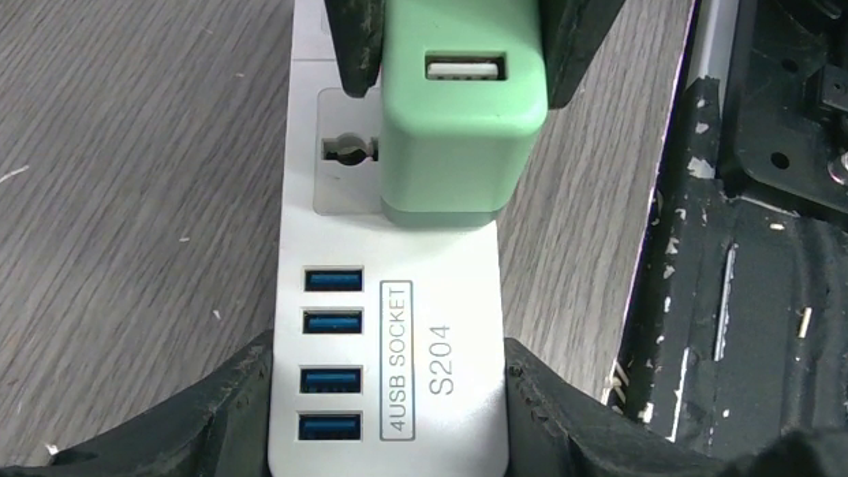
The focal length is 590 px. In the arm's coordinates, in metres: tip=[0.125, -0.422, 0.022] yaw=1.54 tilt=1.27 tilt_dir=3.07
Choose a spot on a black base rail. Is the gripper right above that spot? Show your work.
Black base rail: pixel (802, 291)
Going straight down, the gripper lands at: (387, 350)
Gap right in the picture ~ 0.127 m
Gap up in the picture ~ 0.024 m
Picture right, in the arm's axes = (cos(yaw), sin(yaw)) = (cos(1.54), sin(1.54)) = (0.031, 1.000)
Picture up, in the arm's axes = (-sin(yaw), cos(yaw)) = (-1.000, 0.031)
Move = gap right * picture right + gap up * picture up = 0.127 * (0.031, 1.000) + 0.024 * (-1.000, 0.031) = (-0.020, 0.128) m
Goal = tip + move = (0.125, -0.422) + (-0.020, 0.128) = (0.105, -0.294) m
Distance to move = sqrt((-0.020)**2 + 0.128**2) = 0.130 m
Lined up (within 0.02 m)? 0.130 >= 0.02, so no
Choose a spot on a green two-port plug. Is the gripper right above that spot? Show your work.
Green two-port plug: pixel (454, 125)
Going straight down, the gripper lands at: (387, 350)
Gap right in the picture ~ 0.003 m
Gap up in the picture ~ 0.015 m
Picture right, in the arm's axes = (cos(yaw), sin(yaw)) = (cos(1.54), sin(1.54)) = (0.031, 1.000)
Picture up, in the arm's axes = (-sin(yaw), cos(yaw)) = (-1.000, 0.031)
Move = gap right * picture right + gap up * picture up = 0.003 * (0.031, 1.000) + 0.015 * (-1.000, 0.031) = (-0.015, 0.003) m
Goal = tip + move = (0.125, -0.422) + (-0.015, 0.003) = (0.110, -0.419) m
Distance to move = sqrt((-0.015)**2 + 0.003**2) = 0.015 m
Lined up (within 0.02 m)? 0.015 < 0.02, so yes
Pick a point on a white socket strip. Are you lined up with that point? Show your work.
White socket strip: pixel (433, 399)
Going straight down, the gripper lands at: (387, 350)
Gap right in the picture ~ 0.007 m
Gap up in the picture ~ -0.018 m
Picture right, in the arm's axes = (cos(yaw), sin(yaw)) = (cos(1.54), sin(1.54)) = (0.031, 1.000)
Picture up, in the arm's axes = (-sin(yaw), cos(yaw)) = (-1.000, 0.031)
Move = gap right * picture right + gap up * picture up = 0.007 * (0.031, 1.000) + (-0.018) * (-1.000, 0.031) = (0.018, 0.006) m
Goal = tip + move = (0.125, -0.422) + (0.018, 0.006) = (0.143, -0.416) m
Distance to move = sqrt(0.018**2 + 0.006**2) = 0.019 m
Lined up (within 0.02 m)? 0.019 < 0.02, so yes
